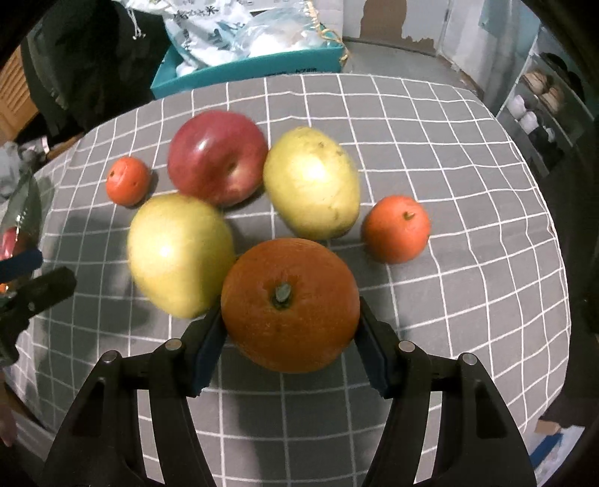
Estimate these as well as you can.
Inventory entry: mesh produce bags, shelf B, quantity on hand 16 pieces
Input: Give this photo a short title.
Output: Gripper and assorted fruit
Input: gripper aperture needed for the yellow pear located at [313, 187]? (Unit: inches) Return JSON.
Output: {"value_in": 2.2}
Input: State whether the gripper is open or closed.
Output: The gripper is open, with its fingers apart on either side of a fruit.
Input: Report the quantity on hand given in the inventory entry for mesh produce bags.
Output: The quantity on hand is 16 pieces.
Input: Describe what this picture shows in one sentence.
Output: A black gripper has its fingers on either side of a large orange fruit, with red, yellow and smaller orange fruits nearby on a grey cloth with white grid lines.
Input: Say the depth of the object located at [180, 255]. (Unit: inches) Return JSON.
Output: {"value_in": 4.3}
